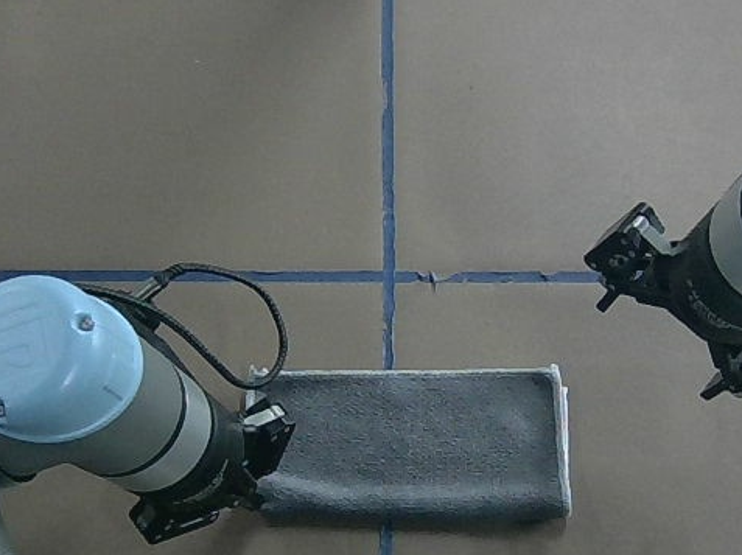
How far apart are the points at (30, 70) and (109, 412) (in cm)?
57.5
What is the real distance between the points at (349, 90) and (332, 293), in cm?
20.1
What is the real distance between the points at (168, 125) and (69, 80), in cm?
10.4
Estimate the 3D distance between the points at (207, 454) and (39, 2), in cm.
57.2
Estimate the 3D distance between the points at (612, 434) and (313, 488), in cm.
23.7
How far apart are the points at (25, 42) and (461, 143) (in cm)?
40.2
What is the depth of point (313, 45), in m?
0.979
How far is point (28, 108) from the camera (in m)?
0.951
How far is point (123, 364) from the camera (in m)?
0.513
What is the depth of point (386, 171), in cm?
93.2
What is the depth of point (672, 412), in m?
0.857
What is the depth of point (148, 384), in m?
0.539
